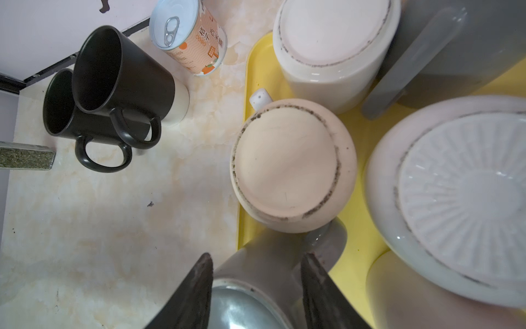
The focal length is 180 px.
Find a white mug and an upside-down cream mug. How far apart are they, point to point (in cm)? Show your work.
White mug: at (333, 37), depth ≈ 12.0 cm
Upside-down cream mug: at (287, 162), depth ≈ 11.1 cm
Difference in the image plane ≈ 8.3 cm
Depth difference = 12.0 - 11.1 = 0.9 cm
Straight-line distance = sqrt(difference in the image plane^2 + depth difference^2) = sqrt(8.3^2 + 0.9^2) = 8.3 cm
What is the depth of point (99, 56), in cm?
21.7
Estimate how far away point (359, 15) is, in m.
0.115
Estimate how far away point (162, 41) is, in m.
0.220
